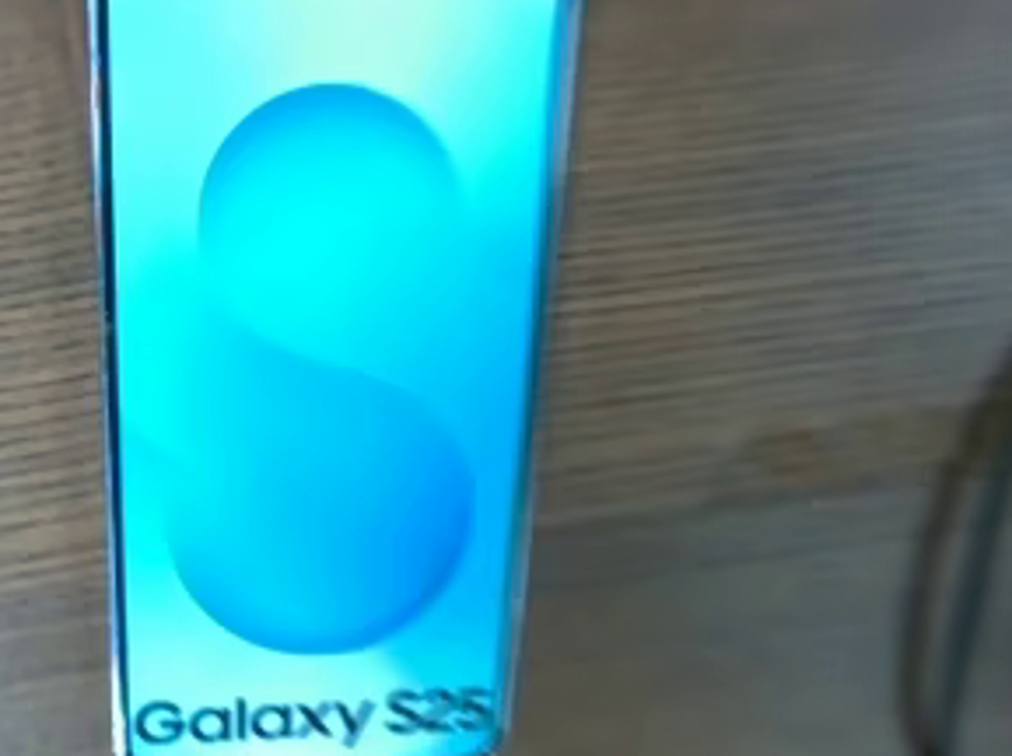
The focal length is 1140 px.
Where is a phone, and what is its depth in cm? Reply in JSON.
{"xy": [330, 29], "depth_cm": 16.4}
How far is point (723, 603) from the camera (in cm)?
21.6
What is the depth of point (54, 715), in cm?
20.3
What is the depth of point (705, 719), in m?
0.224
